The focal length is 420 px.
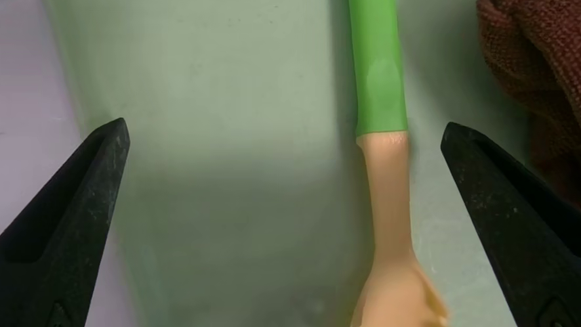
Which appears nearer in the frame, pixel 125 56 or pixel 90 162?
pixel 90 162

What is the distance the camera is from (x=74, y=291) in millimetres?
81

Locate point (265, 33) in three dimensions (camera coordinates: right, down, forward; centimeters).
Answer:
(-0.9, -4.3, 13.9)

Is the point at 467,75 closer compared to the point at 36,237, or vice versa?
the point at 36,237

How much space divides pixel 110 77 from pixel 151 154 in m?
0.029

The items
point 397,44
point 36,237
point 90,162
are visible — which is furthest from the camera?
point 397,44

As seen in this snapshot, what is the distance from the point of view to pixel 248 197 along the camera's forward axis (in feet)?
0.459

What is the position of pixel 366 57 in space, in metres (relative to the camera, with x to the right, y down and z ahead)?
(0.023, -0.032, 0.131)

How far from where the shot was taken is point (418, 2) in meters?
0.145

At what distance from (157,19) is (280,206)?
0.074 meters

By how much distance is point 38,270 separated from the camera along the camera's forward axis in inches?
2.70

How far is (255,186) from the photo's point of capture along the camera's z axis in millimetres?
140

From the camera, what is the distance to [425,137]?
0.480ft

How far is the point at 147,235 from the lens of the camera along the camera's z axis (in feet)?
0.447

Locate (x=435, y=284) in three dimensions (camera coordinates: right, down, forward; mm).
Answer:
(48, 41, 149)

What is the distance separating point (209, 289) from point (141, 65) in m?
0.077

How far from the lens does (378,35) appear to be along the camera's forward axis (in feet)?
0.427

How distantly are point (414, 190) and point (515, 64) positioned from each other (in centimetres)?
5.0

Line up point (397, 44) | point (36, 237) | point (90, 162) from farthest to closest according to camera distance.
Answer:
point (397, 44) > point (90, 162) > point (36, 237)

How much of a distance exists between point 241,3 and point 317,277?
0.094 m

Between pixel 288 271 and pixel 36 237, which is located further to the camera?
pixel 288 271

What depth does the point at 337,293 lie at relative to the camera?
5.68 inches

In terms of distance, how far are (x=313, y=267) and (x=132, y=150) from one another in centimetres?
7.1
